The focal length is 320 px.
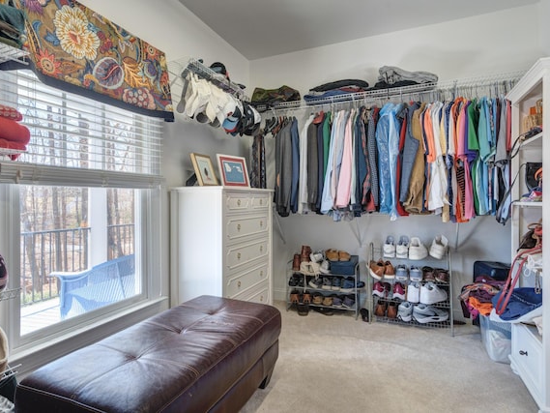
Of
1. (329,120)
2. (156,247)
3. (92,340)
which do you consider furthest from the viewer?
(329,120)

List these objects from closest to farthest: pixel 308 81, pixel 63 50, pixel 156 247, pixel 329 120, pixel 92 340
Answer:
1. pixel 63 50
2. pixel 92 340
3. pixel 156 247
4. pixel 329 120
5. pixel 308 81

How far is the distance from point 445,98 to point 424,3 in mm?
791

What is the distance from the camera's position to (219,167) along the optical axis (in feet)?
8.14

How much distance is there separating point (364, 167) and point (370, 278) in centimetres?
103

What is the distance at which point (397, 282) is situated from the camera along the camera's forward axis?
2.90m

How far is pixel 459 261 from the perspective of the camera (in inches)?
116

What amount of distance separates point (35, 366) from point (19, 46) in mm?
1370

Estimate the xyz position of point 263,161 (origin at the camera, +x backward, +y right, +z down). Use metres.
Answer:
(-3.13, -0.12, -0.44)

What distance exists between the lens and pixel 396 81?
2723 millimetres

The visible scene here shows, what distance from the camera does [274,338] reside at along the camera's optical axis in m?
1.74

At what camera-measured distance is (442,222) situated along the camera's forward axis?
3.00 meters

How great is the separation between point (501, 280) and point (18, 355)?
3.02 meters

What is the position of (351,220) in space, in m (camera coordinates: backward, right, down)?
(-3.07, 0.72, 0.13)

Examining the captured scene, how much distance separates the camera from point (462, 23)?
2.82m

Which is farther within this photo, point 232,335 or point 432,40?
point 432,40

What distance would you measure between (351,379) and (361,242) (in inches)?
60.4

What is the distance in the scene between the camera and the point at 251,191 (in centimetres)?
251

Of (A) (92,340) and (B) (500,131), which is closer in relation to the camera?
(A) (92,340)

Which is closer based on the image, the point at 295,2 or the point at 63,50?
the point at 63,50

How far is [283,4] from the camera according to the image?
99.0 inches

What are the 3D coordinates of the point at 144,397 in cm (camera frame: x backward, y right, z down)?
(-97, -40, 58)

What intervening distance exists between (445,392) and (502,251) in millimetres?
1560
